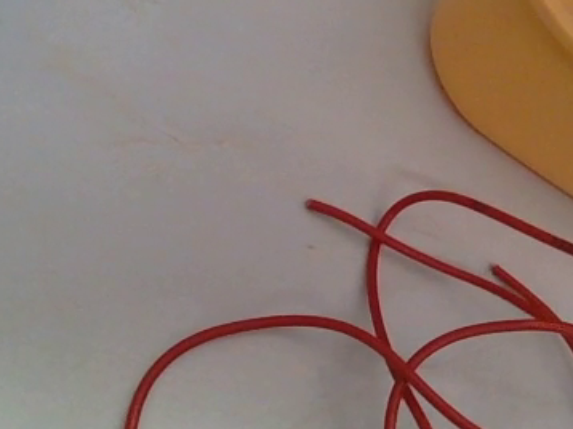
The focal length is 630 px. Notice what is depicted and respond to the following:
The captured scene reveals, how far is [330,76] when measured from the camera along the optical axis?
0.718 ft

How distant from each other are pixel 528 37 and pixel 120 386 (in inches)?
5.89

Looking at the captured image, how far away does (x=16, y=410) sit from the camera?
0.495ft

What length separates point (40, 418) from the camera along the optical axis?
152 mm

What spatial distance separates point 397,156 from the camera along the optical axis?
0.217m

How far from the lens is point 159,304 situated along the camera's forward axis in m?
0.172

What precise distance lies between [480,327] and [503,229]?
43 millimetres

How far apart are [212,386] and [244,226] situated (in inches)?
1.88

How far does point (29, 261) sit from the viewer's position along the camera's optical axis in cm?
16.4

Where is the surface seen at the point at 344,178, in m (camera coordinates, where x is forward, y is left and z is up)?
(0.206, -0.019, 0.011)

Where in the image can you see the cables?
(436, 391)

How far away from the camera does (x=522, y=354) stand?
8.14 inches

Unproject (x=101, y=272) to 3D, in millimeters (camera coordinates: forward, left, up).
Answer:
(170, 49, -16)

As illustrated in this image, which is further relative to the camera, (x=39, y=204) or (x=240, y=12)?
(x=240, y=12)

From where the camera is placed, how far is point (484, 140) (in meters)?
0.233

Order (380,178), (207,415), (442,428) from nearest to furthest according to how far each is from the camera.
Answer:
(207,415), (442,428), (380,178)

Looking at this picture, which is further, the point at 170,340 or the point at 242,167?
the point at 242,167

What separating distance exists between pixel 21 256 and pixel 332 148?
100 mm

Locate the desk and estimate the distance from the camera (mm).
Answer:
(36, 119), 178 mm
